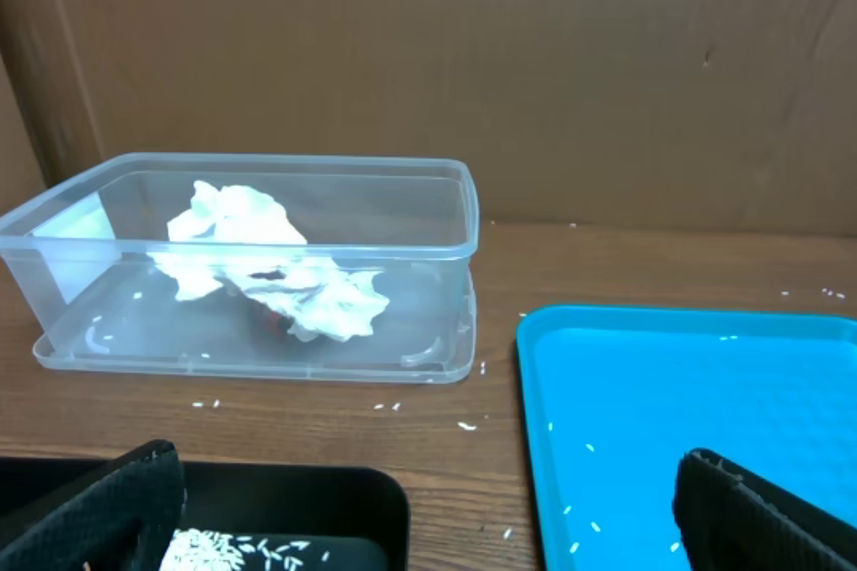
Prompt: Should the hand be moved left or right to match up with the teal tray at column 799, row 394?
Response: right

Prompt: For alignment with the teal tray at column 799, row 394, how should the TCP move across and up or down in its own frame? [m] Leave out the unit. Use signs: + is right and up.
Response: (0.258, -0.153)

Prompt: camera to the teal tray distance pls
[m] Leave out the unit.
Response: 0.358

